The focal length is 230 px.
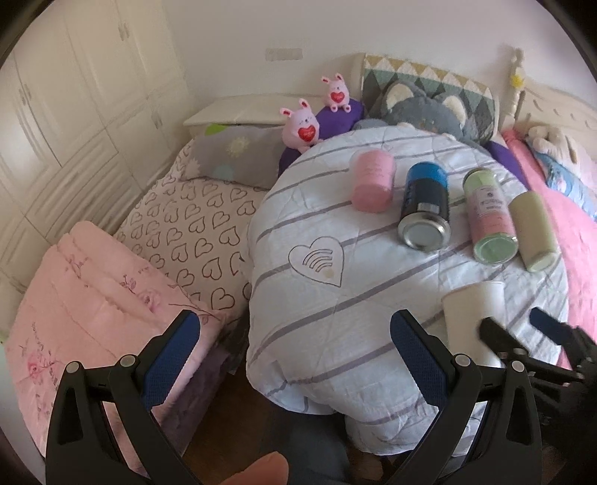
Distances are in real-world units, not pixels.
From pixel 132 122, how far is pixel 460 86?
2.01m

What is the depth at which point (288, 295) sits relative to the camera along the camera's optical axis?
0.799 feet

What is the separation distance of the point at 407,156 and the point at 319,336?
350 millimetres

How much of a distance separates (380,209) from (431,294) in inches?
5.08

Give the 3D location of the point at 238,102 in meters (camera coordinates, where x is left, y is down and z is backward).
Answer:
(0.382, -0.996, -1.349)

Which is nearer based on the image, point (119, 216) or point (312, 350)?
point (312, 350)

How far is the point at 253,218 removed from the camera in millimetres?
339

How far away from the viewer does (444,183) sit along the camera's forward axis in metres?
0.24

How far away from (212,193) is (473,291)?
3.560 feet

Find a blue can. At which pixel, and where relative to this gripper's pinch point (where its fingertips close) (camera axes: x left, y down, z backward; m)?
[425, 209], offset (-0.143, -0.073, -0.085)

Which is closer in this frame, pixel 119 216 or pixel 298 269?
pixel 298 269

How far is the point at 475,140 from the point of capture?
0.71 metres

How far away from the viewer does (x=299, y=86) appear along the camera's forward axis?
3.922ft

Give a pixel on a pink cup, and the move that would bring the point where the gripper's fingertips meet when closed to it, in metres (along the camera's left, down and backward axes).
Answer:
(373, 181), offset (-0.098, -0.112, -0.130)

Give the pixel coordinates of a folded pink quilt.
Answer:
(93, 299)

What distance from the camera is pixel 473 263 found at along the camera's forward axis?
231mm

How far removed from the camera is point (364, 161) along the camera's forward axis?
0.28m

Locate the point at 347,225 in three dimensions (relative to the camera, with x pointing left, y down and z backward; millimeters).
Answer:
(-69, -25, -287)

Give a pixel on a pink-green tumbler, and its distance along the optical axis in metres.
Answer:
[489,216], 0.205 metres

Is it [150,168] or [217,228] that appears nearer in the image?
[217,228]

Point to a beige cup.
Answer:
(534, 231)

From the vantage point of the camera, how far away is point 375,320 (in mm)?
213
